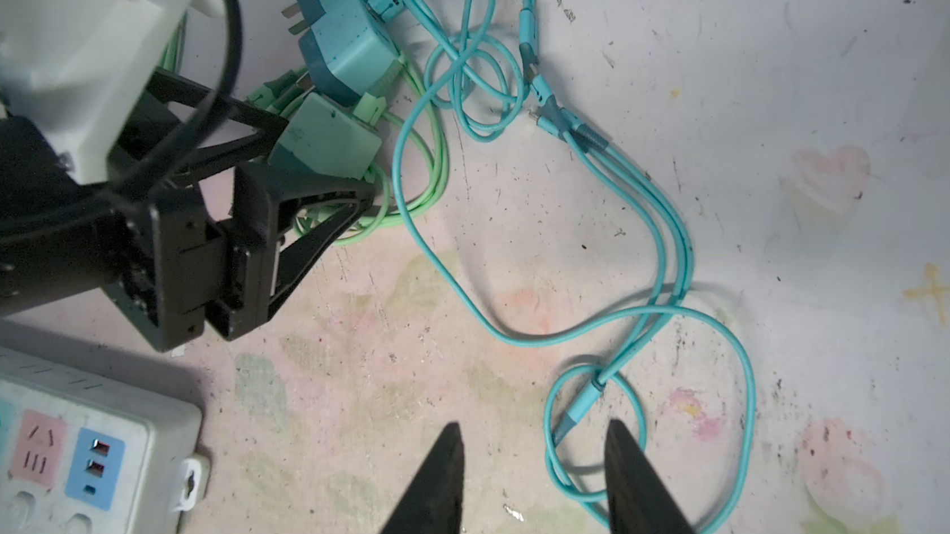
Q: If the gripper moves 3.5 centimeters in the direction it points, is it still short of the white power strip, or not?
A: yep
Q: Should the end effector go left or right so it's aligned with the white power strip?
A: left
